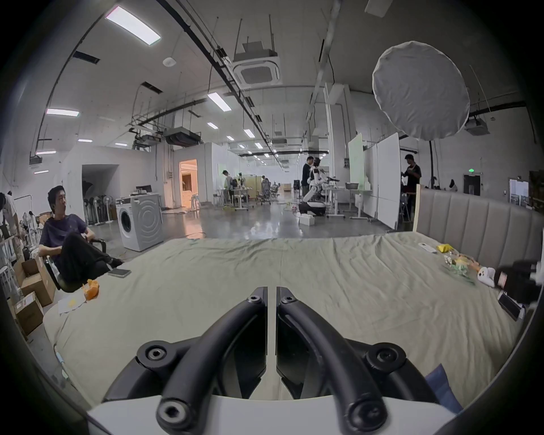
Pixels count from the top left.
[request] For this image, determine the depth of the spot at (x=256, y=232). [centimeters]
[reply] Approximately 305.4 cm.
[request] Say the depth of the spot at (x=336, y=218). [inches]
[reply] Roughly 151.0 in.
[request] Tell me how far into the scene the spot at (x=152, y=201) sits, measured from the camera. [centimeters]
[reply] 211.6 cm.
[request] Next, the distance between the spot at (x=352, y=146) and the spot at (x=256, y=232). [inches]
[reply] ~139.5 in
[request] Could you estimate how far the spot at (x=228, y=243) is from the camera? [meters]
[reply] The camera is 0.996 m from the spot at (x=228, y=243).
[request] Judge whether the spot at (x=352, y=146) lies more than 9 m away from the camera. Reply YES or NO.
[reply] NO.
